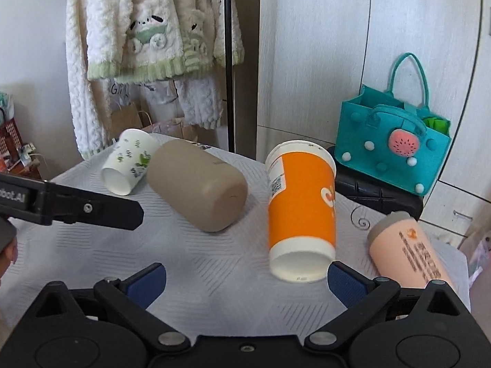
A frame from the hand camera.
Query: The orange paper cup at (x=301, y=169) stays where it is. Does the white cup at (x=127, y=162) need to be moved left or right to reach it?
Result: Right
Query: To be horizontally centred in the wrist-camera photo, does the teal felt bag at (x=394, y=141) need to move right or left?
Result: Left
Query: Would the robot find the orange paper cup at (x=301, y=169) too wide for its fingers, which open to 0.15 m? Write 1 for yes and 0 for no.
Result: 0
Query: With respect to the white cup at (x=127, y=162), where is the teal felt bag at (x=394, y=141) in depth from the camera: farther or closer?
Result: Farther
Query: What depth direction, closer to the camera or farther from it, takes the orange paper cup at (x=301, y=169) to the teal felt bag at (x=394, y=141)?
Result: Farther
